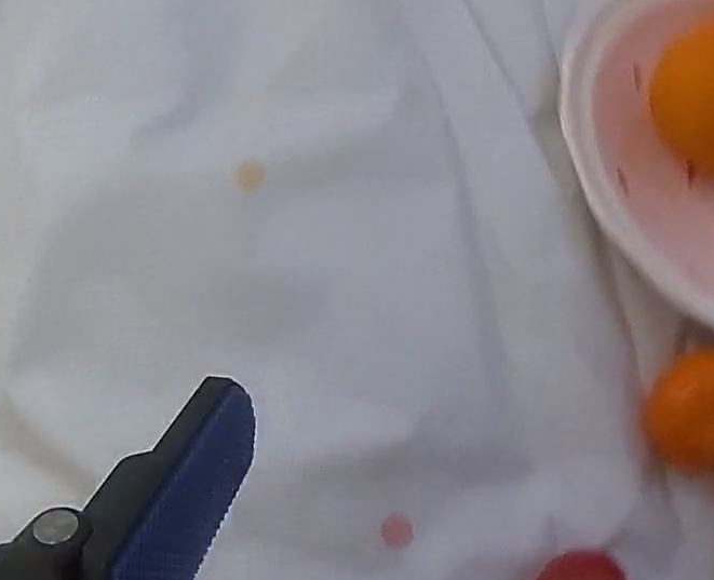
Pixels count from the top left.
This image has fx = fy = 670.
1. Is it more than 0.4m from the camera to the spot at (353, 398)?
No.
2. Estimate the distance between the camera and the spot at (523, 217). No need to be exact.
0.23m.
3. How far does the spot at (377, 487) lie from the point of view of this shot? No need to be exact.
0.20m.
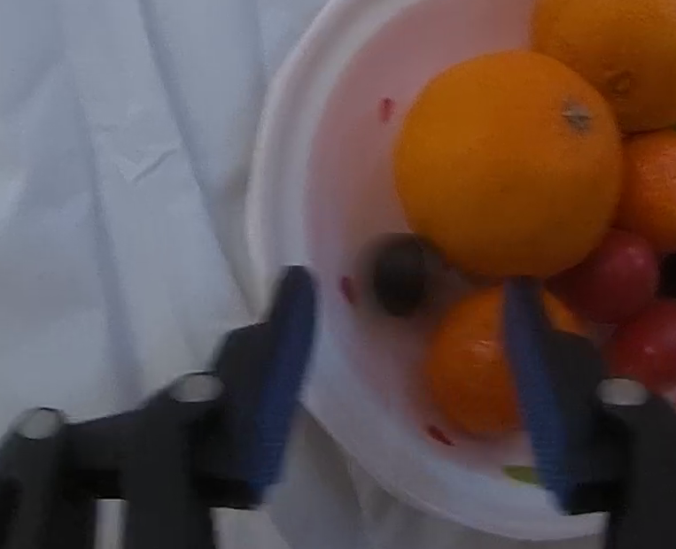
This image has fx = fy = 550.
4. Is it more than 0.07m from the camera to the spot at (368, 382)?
Yes.
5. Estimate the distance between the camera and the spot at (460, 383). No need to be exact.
0.13m.
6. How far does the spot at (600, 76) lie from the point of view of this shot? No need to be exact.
0.13m.
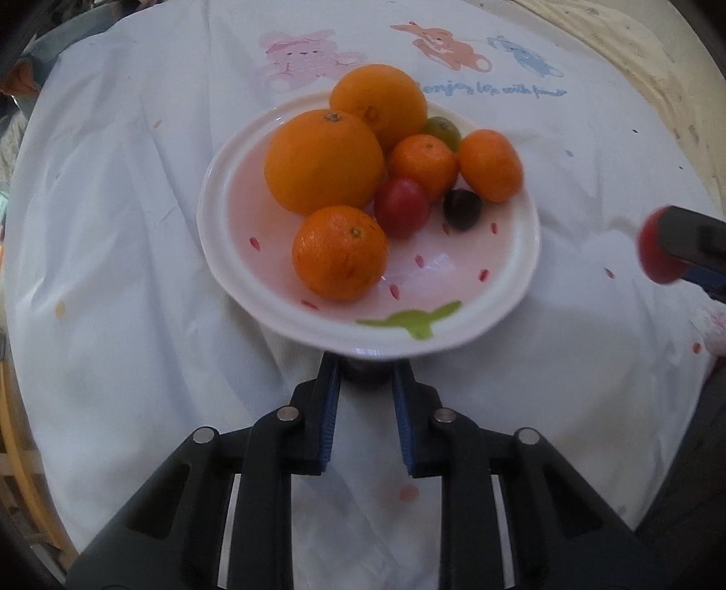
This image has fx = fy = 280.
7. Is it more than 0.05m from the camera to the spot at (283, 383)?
Yes.
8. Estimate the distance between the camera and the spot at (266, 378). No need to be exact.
0.12m.
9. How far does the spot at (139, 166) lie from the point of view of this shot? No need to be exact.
0.14m.
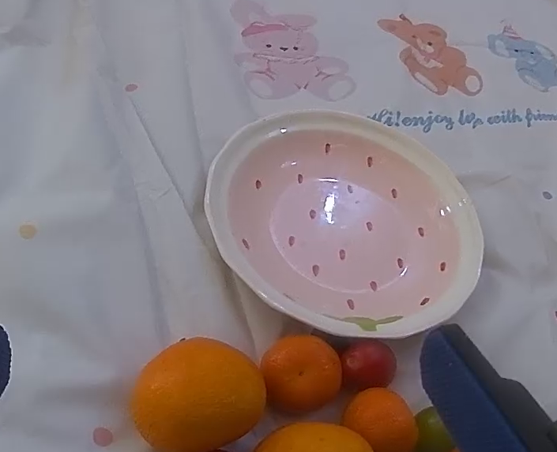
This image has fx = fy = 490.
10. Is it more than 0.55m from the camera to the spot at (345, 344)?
No.
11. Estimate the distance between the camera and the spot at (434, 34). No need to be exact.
0.52m.
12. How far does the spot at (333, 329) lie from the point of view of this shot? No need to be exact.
0.26m.
